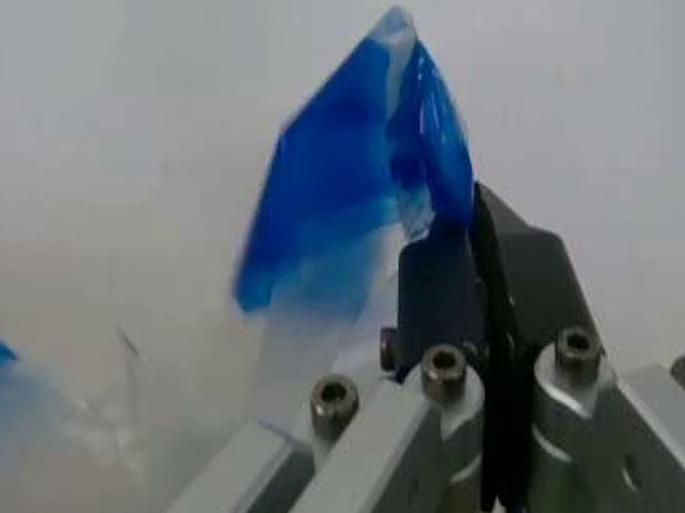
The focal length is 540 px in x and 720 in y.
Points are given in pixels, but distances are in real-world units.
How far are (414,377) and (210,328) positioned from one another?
37.3cm

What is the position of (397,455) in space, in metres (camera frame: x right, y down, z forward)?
(0.007, 0.019, 0.070)

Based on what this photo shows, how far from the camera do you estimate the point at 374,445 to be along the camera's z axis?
0.072 metres

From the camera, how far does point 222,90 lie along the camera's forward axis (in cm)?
37.8

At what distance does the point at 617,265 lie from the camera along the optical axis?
0.350 m

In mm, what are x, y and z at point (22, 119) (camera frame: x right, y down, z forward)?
(-233, -77, 424)

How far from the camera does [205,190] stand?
0.406m

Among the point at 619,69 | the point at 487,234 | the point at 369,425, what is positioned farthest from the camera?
the point at 619,69

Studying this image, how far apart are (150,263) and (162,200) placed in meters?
0.043

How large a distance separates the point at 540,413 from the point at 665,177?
0.303m

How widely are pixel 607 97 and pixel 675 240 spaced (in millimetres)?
89

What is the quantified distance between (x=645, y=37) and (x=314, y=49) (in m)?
0.207

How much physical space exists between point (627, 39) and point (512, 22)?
0.230ft

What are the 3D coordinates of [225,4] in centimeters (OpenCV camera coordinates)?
(-7.5, -12.4, 35.8)

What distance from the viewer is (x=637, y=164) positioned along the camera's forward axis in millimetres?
326

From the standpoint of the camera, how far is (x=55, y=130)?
1.381ft

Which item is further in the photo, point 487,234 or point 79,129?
point 79,129

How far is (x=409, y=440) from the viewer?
7.2 cm

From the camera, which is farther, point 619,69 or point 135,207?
point 135,207

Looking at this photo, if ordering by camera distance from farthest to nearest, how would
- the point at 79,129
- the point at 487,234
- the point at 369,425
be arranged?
1. the point at 79,129
2. the point at 487,234
3. the point at 369,425

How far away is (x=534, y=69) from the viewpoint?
0.323m

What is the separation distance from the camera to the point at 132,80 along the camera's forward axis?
0.392m
